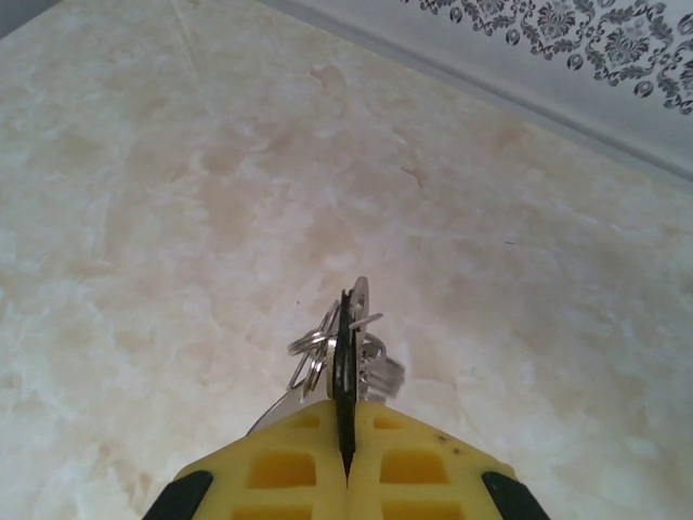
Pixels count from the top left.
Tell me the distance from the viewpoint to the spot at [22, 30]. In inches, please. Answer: ~20 in
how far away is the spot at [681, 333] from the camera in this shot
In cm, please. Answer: ~30 cm
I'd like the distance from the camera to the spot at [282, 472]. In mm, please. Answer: ~72 mm
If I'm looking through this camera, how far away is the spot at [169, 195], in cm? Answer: ~38 cm
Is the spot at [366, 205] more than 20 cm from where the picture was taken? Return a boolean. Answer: True
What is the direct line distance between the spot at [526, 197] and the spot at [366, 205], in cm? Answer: ~14 cm
